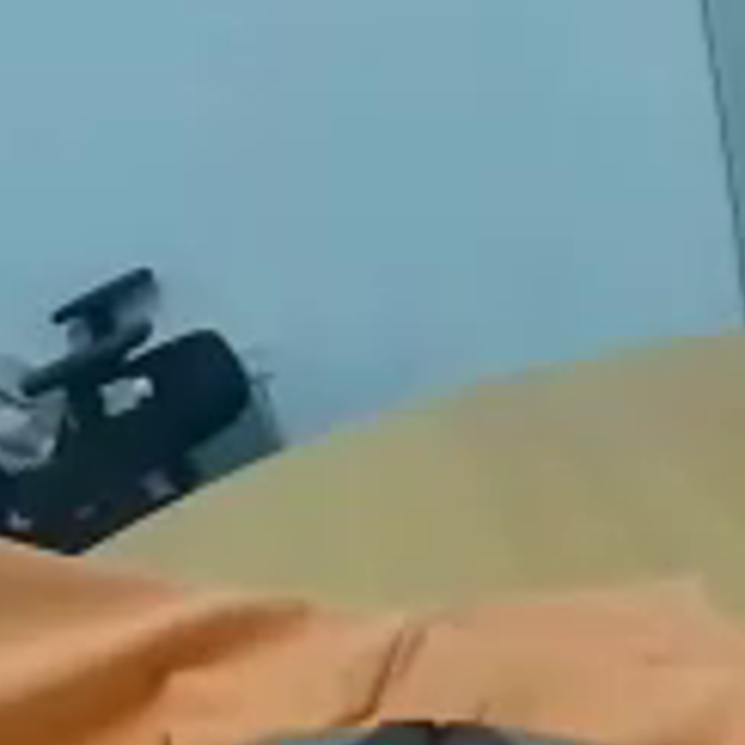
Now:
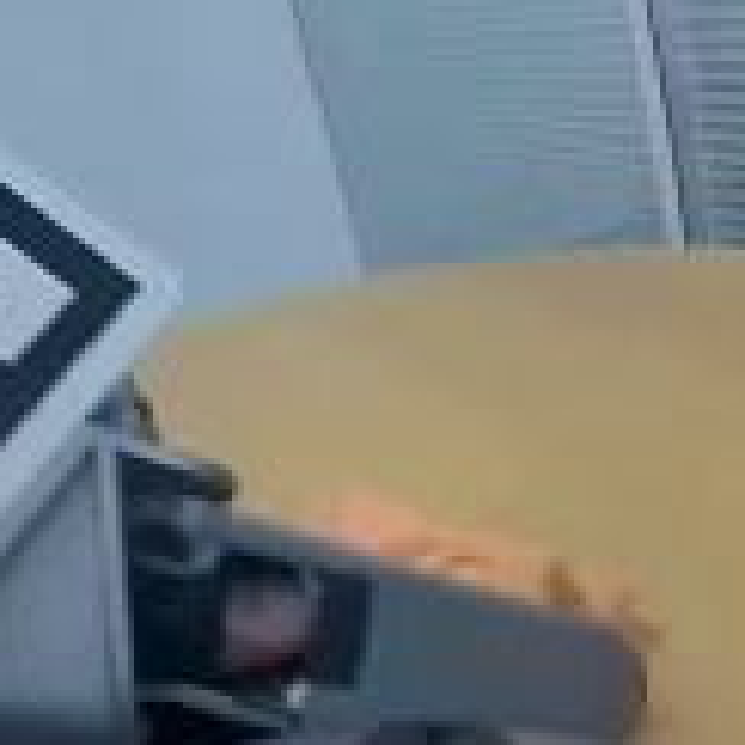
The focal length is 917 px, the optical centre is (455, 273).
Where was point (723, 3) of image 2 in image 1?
out of view
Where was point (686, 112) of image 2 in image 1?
out of view
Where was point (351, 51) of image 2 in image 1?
out of view
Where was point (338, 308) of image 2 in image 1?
out of view
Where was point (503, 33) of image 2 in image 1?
out of view
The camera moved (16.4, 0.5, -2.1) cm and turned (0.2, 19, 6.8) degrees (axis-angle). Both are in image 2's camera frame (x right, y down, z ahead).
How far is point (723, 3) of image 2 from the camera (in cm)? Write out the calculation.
Same point in image 1: out of view, so can't triangulate
Depth ≈ 90.2 cm
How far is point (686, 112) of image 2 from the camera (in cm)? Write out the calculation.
Same point in image 1: out of view, so can't triangulate
Depth ≈ 100.9 cm
